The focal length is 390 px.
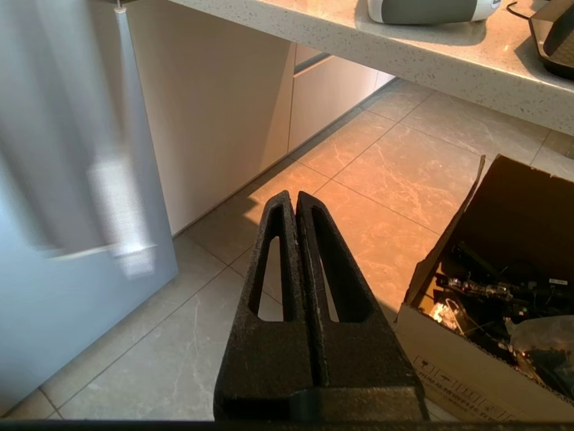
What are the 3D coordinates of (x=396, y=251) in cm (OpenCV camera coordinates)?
(36.5, 12.2, 132.8)

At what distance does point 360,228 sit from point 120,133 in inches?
35.23

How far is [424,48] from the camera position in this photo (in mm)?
446

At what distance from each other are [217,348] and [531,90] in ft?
2.96

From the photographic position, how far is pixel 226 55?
1.00 m

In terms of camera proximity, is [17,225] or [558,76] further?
[17,225]

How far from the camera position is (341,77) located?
1575 millimetres

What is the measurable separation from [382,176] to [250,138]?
621 millimetres

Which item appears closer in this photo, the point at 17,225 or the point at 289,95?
the point at 17,225

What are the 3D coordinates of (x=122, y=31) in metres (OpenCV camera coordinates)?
(-0.295, -0.329, 0.667)

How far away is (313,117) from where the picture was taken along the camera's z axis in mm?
1540

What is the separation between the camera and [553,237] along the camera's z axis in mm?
1044

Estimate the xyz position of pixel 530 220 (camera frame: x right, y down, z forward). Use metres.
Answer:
(0.640, 0.014, 1.055)

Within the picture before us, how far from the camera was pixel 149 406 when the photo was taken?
3.025 ft

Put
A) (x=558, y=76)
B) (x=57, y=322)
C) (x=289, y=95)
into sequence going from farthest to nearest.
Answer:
(x=289, y=95), (x=57, y=322), (x=558, y=76)

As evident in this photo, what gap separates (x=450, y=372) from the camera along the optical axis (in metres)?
0.84

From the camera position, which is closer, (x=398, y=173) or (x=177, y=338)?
(x=177, y=338)

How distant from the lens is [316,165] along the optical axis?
1633mm

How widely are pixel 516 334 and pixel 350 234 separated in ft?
2.06

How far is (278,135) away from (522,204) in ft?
2.58

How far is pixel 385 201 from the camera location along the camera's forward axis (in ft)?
4.93

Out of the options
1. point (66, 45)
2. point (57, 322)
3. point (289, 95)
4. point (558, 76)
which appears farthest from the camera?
point (289, 95)

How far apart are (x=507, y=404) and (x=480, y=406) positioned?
3.28 inches
